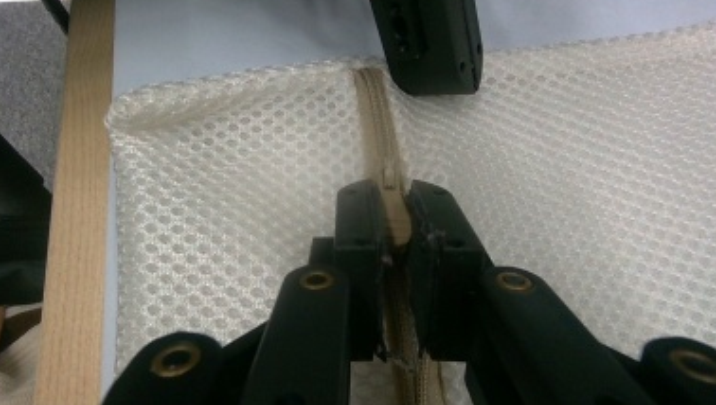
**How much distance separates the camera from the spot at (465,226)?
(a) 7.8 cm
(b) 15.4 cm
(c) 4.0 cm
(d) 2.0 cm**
(a) 7.8 cm

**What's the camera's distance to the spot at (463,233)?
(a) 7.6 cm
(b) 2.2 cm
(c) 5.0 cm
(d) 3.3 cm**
(a) 7.6 cm

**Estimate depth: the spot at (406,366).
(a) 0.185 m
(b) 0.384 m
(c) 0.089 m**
(c) 0.089 m

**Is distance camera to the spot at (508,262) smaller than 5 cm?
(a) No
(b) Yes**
(a) No

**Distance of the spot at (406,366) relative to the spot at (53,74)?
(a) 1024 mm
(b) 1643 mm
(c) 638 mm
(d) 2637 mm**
(a) 1024 mm

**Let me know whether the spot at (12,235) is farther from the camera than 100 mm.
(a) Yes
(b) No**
(a) Yes

